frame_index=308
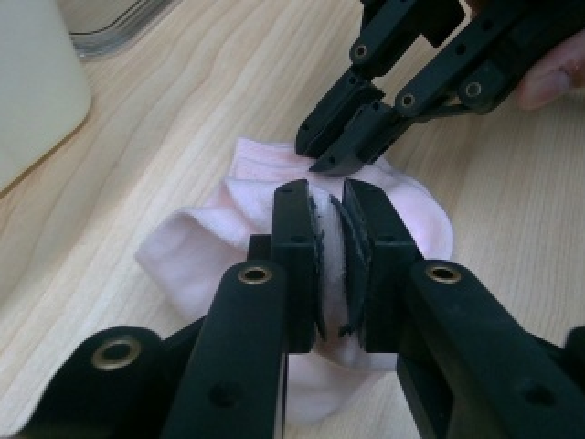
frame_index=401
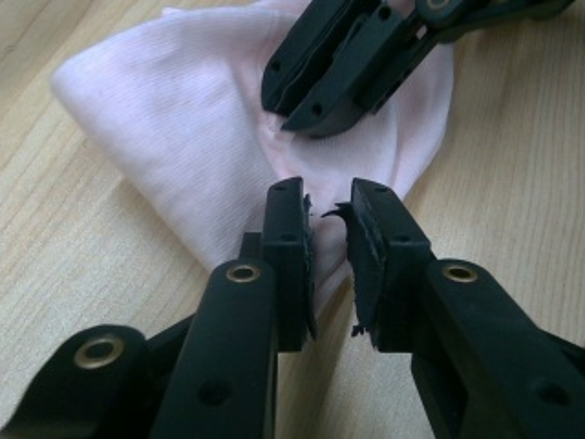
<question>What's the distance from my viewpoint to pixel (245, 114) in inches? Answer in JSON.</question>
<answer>{"value_in": 4.1}</answer>
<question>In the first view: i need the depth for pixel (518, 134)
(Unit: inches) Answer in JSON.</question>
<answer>{"value_in": 8.3}</answer>
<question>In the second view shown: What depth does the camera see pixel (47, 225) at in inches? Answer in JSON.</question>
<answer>{"value_in": 4.4}</answer>
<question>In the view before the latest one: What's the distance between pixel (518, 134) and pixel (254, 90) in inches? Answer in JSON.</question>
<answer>{"value_in": 5.7}</answer>
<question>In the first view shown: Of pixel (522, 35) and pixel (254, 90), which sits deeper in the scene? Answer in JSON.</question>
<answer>{"value": "pixel (254, 90)"}</answer>
